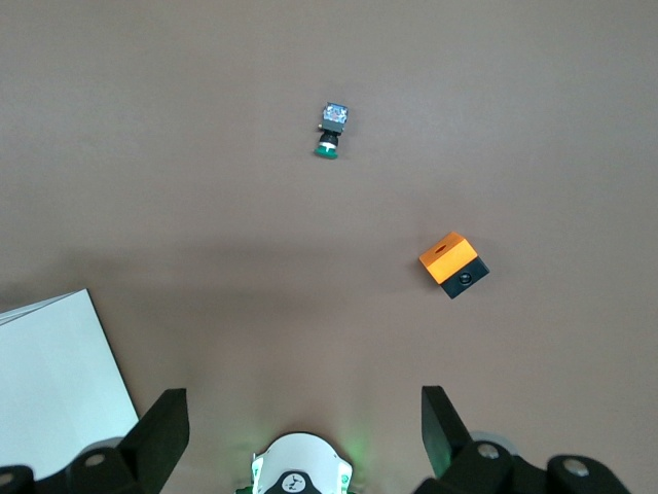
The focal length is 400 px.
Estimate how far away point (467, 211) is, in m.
0.649
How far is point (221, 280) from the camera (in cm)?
69.4
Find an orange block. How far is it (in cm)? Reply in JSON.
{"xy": [453, 252], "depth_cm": 58.6}
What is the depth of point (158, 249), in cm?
68.9
